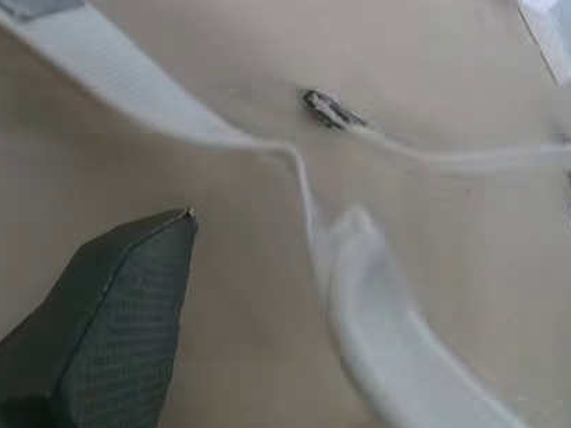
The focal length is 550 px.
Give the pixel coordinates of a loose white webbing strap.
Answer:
[106, 56]

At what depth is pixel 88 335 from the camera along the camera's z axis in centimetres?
6.5

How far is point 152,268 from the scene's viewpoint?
8.4 centimetres

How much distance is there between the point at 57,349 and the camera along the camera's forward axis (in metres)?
0.063

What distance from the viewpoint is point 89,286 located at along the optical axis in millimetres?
70

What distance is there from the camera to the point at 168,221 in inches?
3.64

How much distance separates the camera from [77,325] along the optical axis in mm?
65

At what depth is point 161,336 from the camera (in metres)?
0.087

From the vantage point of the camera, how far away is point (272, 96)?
173 mm
